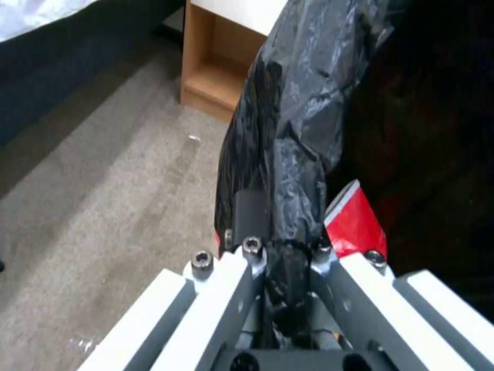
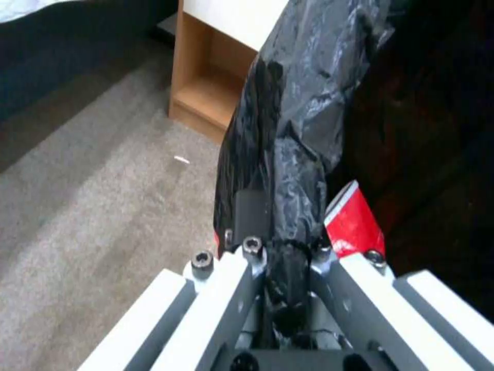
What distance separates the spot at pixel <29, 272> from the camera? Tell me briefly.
0.480 m, roughly.
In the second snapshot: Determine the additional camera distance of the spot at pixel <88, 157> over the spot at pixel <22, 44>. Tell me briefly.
Roughly 0.272 m.
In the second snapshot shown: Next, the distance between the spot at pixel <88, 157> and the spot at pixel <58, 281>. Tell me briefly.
Around 0.275 m, point to point.
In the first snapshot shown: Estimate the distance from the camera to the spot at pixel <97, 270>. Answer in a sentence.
I'd say 0.532 m.
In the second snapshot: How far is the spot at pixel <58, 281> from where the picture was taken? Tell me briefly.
Around 0.485 m.
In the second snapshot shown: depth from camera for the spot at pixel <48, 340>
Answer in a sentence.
It's about 0.430 m away.
